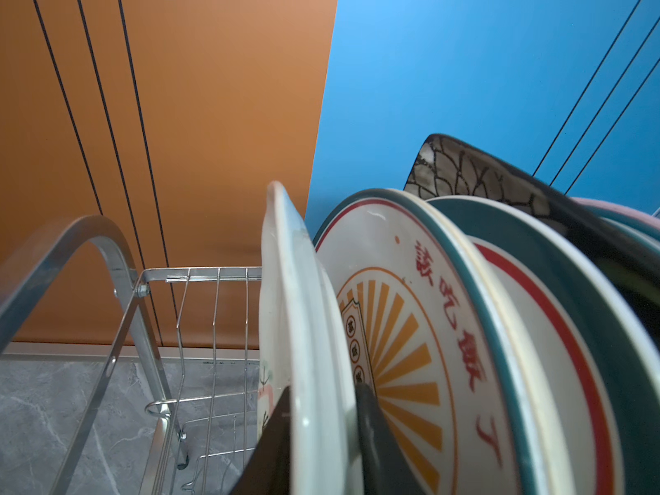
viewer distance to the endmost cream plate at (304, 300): 8.7 cm.
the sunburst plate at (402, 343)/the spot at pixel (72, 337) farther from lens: The spot at pixel (72, 337).
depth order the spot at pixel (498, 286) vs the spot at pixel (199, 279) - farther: The spot at pixel (199, 279).
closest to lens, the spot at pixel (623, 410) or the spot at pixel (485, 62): The spot at pixel (623, 410).
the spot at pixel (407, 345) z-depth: 11.5 cm.
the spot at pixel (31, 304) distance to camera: 10.7 cm.
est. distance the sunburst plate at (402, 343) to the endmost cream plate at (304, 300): 5.5 cm.
